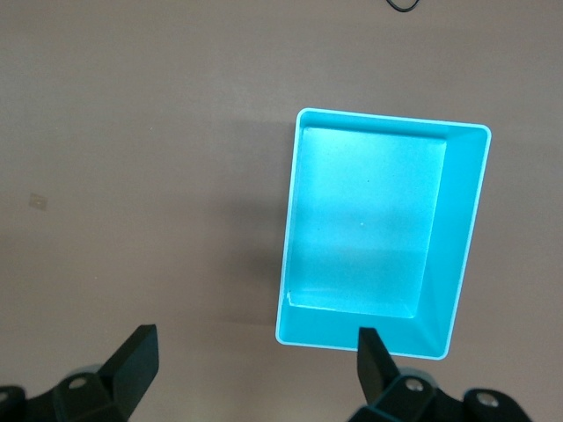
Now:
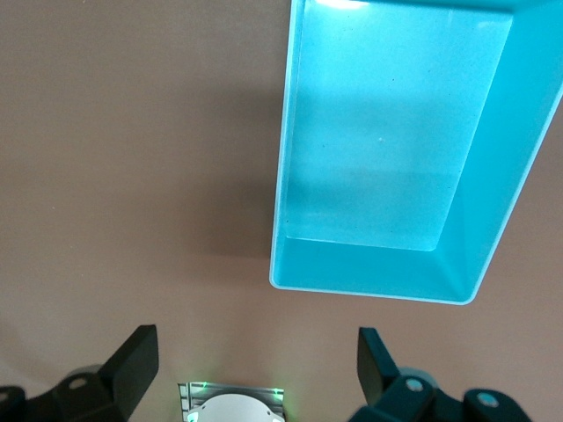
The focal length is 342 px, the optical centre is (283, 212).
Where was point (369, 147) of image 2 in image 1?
[353, 230]
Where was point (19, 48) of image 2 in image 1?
[99, 158]
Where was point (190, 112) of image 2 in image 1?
[217, 203]
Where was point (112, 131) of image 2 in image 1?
[155, 216]
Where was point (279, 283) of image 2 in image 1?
[284, 339]
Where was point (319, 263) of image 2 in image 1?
[317, 325]
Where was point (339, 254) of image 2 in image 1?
[333, 319]
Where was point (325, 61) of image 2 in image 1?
[318, 168]
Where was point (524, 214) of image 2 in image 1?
[485, 285]
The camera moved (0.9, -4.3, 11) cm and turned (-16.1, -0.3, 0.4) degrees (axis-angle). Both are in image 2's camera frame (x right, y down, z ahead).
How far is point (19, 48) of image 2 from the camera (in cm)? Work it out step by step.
Same point in image 1: (99, 158)
Lens distortion: small
With the camera's turn undone = (99, 158) rotated by (16.1, 0.3, -0.4) degrees = (84, 54)
Parallax in x = 84 − 19 = 65 px
Pixels from centre = 84 − 283 = -199 px
Depth = (focal length × move right − pixels from centre × move ahead) / parallax = (342 × 0.9 − (-199) × 11) / 65 = (307.8 − (-2189)) / 65 = 2496.8 / 65 = 38.4 cm
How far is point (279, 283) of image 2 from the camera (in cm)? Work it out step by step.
Same point in image 1: (284, 339)
Lens distortion: small
With the camera's turn undone = (284, 339) rotated by (16.1, 0.3, -0.4) degrees = (286, 238)
Parallax in y = 238 − 283 = -45 px
Pixels from centre = 238 − 212 = 26 px
Depth = (focal length × move down − pixels from centre × move ahead) / parallax = (342 × (-4.3) − 26 × 11) / (-45) = (-1470.6 − 286) / (-45) = -1756.6 / (-45) = 39.0 cm
